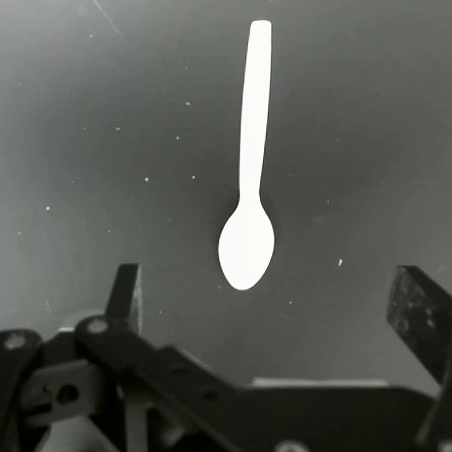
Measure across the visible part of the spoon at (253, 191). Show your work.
Real span ≈ 12.3 cm
Edges: (239, 289), (271, 75)
Span in the image = √((271 - 239)² + (289 - 75)²) = 216 px
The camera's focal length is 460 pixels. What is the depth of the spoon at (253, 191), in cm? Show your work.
Distance = focal length × real span / span in the image = 460 × 12.3 / 216 = 26.2 cm
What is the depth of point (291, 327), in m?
0.293
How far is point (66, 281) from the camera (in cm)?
27.1
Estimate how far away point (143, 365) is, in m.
0.093
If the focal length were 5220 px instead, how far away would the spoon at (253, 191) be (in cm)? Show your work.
Distance = focal length × real span / span in the image = 5220 × 12.3 / 216 = 297.3 cm
